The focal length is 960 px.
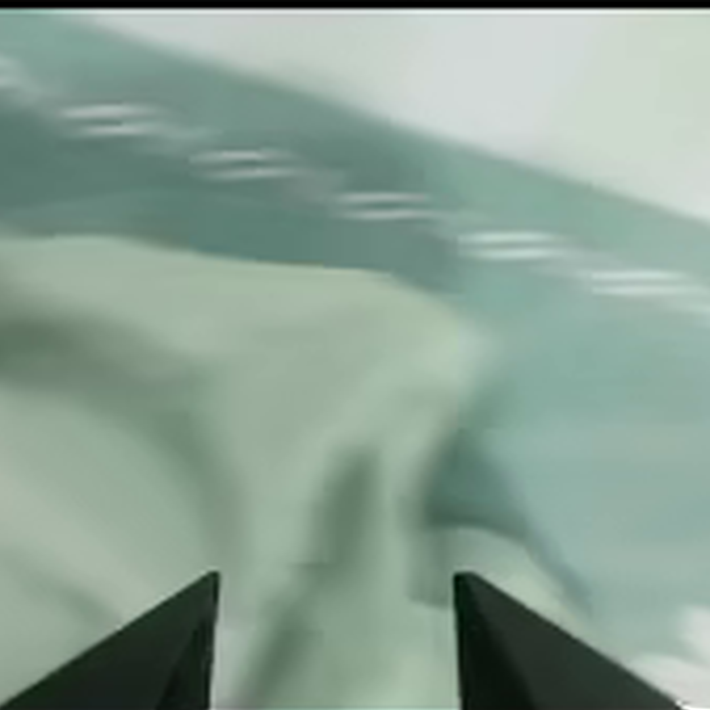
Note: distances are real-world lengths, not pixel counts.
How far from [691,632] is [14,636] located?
20.4 centimetres

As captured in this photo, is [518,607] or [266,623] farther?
[266,623]

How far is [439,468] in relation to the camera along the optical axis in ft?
0.885

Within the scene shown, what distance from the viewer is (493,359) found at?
26.0 cm

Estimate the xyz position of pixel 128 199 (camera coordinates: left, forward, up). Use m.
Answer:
(0.057, 0.242, 0.039)

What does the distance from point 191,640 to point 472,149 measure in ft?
0.453

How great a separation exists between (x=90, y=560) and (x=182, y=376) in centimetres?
6.1

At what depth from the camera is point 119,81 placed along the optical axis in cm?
23.2

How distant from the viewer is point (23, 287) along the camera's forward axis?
246 mm

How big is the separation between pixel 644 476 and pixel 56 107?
0.185 meters

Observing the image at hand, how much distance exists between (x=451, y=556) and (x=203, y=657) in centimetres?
12.3

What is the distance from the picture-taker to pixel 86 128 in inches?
9.27

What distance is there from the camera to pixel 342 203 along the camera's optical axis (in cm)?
24.3

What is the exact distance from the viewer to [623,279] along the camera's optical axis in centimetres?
25.2

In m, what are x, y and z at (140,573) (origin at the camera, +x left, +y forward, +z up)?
(0.061, 0.269, -0.062)

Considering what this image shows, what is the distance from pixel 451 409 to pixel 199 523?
77mm

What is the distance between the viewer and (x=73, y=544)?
266 mm

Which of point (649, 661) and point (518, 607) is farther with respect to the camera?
point (649, 661)

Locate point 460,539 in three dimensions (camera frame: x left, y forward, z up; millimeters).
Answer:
(-31, 279, -54)

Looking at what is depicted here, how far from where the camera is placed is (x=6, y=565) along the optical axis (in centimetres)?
26.6
